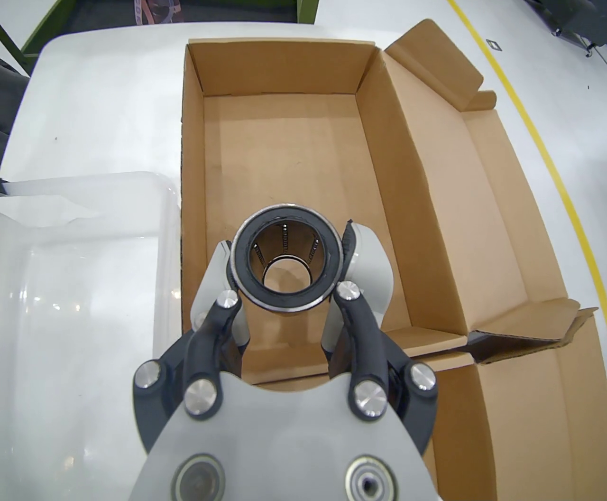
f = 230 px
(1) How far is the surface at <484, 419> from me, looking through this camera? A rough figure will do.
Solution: It's 0.16 m away.
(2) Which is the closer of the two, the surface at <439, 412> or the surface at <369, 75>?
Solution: The surface at <439, 412> is nearer.
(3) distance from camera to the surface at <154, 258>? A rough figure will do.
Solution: 0.23 m.
